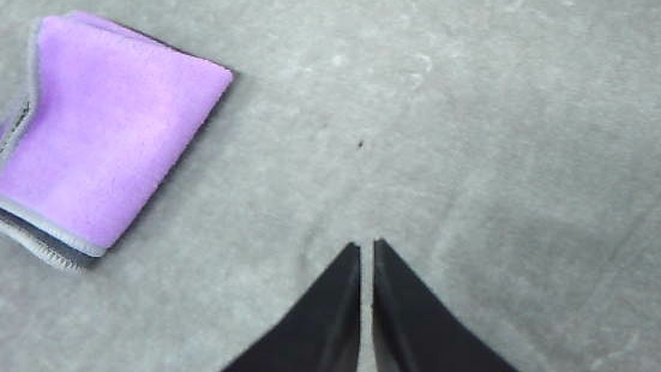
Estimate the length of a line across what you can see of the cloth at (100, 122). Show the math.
True size ≈ 13.6 cm
Edges: (37, 257), (142, 35)
Apparent size = √((142 − 37)² + (257 − 35)²) = 246 px
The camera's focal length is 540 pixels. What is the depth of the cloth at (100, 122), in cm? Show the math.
Distance from the camera = focal length × true size / apparent size = 540 × 13.6 / 246 = 29.9 cm
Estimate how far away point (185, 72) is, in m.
0.304
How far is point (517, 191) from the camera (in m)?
0.257
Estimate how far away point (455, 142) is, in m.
0.274
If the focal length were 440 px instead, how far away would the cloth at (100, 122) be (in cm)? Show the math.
Distance from the camera = focal length × true size / apparent size = 440 × 13.6 / 246 = 24.3 cm
